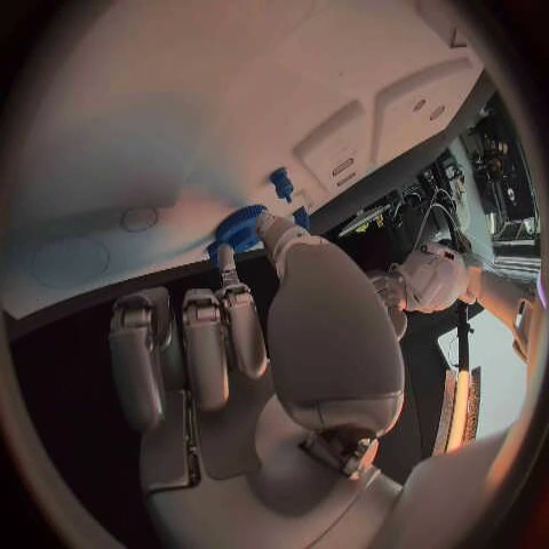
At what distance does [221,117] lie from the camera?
0.162ft

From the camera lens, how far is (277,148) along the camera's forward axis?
85 millimetres

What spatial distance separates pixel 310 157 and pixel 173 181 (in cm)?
8.8

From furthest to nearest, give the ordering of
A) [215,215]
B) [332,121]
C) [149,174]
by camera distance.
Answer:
[215,215] → [332,121] → [149,174]

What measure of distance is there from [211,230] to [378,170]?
255mm

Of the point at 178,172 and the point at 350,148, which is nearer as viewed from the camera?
the point at 178,172

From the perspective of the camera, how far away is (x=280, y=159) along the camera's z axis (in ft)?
0.317

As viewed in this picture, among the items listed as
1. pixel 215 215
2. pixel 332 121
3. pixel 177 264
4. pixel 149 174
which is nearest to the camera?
pixel 149 174

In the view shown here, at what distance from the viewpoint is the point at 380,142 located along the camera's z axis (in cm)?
10.6

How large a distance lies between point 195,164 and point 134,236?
0.062m

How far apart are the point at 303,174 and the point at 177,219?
110 mm

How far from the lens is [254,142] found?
0.073 m

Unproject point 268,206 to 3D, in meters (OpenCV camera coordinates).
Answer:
(-0.002, -0.057, 0.156)

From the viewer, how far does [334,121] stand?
7.5 centimetres

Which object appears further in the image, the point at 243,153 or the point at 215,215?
the point at 215,215

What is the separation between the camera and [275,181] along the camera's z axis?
0.110 metres

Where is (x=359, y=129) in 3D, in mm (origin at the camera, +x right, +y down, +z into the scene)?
(66, -85, 83)

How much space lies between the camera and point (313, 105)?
6.2 centimetres

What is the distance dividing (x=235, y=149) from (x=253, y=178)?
0.033 meters

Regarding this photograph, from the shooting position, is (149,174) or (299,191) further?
(299,191)

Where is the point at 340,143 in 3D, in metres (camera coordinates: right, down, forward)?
(0.051, -0.077, 0.091)

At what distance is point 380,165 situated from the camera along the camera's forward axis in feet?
0.552

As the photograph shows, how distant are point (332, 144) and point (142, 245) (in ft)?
0.500
